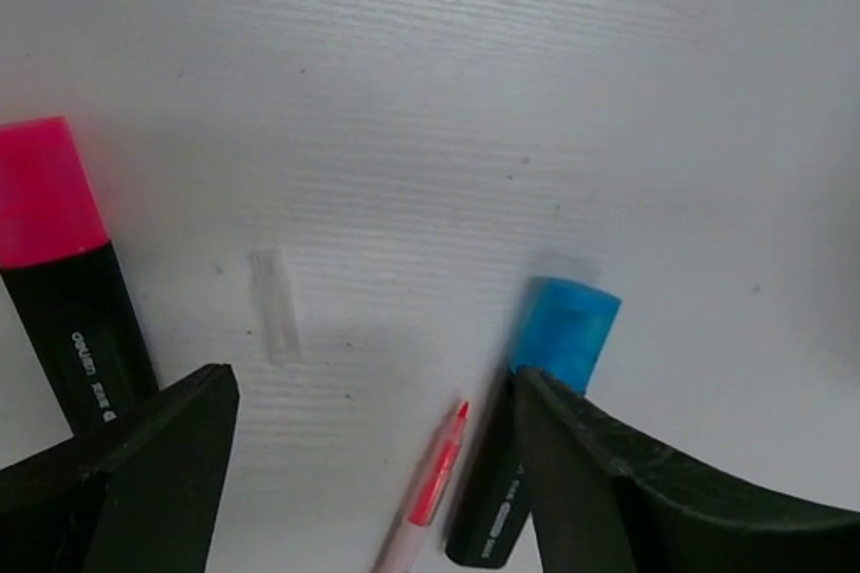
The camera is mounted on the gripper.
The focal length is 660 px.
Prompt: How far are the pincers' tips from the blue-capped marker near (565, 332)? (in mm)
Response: approximately 77 millimeters

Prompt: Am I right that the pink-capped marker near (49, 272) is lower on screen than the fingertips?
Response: no

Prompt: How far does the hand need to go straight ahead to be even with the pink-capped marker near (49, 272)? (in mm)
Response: approximately 27 millimeters

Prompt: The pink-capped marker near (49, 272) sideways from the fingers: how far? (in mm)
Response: left: 80 millimeters

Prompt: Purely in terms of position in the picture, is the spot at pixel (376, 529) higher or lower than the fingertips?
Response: lower

